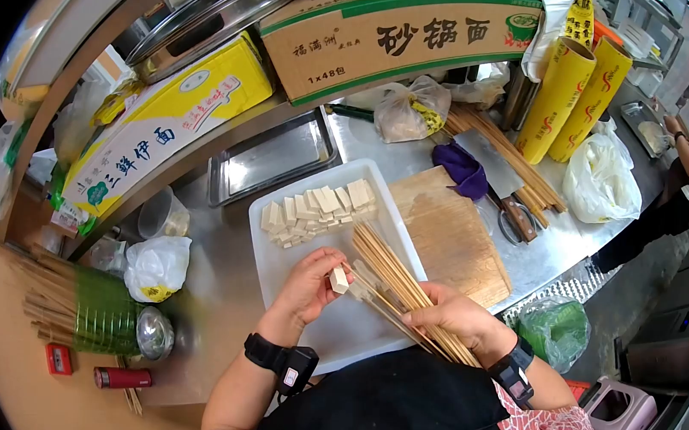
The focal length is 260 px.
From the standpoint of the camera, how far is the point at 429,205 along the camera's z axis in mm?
558

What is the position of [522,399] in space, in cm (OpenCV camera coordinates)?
(20.2, 20.9, 19.2)

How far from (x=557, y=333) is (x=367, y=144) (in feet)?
4.21

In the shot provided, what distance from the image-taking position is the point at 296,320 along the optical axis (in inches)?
12.25

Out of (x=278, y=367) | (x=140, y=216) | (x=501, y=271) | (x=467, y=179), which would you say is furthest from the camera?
(x=140, y=216)

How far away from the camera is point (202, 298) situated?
718 mm

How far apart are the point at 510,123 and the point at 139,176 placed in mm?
937

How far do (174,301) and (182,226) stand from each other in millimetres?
220

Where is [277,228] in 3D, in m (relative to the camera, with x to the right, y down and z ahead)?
(-0.132, 0.025, 0.510)

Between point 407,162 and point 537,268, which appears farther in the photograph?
point 407,162

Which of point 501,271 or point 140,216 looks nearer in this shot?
point 501,271

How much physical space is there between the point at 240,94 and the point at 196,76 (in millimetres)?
83

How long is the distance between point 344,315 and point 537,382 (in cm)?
36.7

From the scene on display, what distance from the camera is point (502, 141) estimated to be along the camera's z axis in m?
0.60

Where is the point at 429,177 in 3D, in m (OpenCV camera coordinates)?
(0.194, -0.088, 0.581)

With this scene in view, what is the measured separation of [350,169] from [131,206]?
0.53 m

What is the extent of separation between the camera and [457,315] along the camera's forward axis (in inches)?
10.68

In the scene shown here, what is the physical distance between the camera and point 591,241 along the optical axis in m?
0.47

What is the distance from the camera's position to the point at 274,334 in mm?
294

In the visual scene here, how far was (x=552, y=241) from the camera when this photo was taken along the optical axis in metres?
0.50

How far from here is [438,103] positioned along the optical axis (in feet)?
2.06

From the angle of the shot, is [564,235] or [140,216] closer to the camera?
[564,235]

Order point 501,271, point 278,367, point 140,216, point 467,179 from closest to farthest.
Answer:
point 278,367 < point 501,271 < point 467,179 < point 140,216
